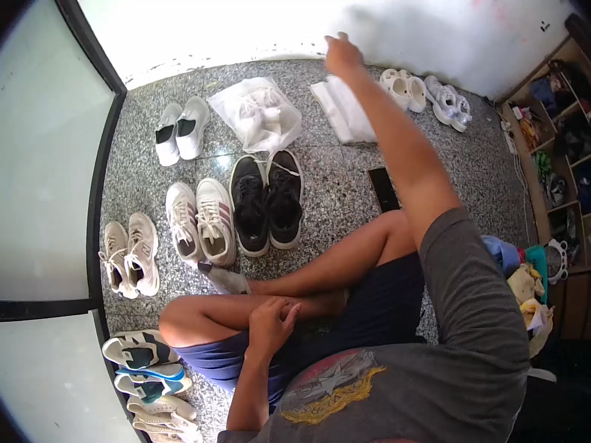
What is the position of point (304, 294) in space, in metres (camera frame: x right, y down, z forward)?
(0.023, 0.182, 0.545)

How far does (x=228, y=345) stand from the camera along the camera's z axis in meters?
0.40

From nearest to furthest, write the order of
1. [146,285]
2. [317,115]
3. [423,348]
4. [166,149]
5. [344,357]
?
[423,348] < [344,357] < [146,285] < [166,149] < [317,115]

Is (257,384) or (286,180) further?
(286,180)

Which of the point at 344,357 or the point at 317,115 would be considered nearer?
the point at 344,357

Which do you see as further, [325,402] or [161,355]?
[161,355]

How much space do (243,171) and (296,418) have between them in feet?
1.97

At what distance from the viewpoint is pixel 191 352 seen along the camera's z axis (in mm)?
385

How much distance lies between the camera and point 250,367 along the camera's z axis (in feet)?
1.25

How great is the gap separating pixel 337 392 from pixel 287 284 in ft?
1.06

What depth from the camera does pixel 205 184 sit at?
0.63 meters

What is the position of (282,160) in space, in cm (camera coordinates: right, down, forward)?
(-3.8, -18.1, 65.3)

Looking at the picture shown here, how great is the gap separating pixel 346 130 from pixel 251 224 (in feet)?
1.53

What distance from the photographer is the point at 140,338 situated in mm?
510

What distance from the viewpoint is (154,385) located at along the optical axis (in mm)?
453

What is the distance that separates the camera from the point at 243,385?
1.210 ft

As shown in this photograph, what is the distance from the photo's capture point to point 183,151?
64.3 centimetres

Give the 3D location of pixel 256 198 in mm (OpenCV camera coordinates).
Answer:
(-101, -59, 582)

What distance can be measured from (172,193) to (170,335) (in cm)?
41.5

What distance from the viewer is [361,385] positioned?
25.9cm

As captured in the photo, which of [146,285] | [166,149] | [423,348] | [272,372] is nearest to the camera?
[423,348]

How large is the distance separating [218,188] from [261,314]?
38.7 cm

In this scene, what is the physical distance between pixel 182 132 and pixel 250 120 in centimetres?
24.3
